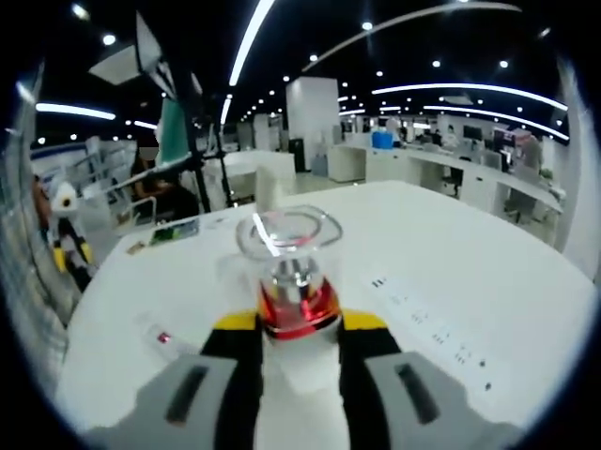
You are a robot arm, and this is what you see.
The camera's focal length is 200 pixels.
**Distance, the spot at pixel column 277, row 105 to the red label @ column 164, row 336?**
5.764 meters

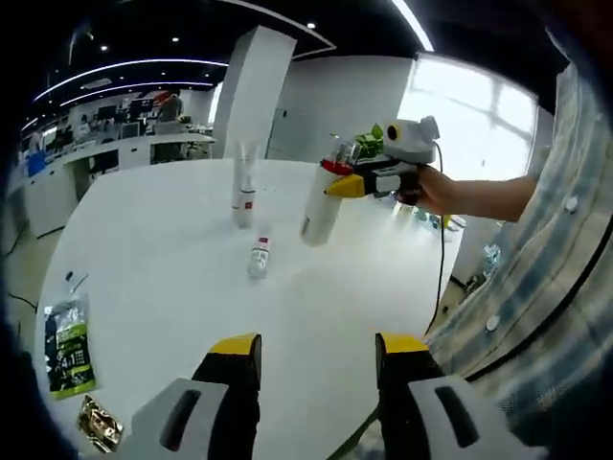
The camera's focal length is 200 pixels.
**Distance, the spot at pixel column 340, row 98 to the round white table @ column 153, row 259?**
3.124 meters

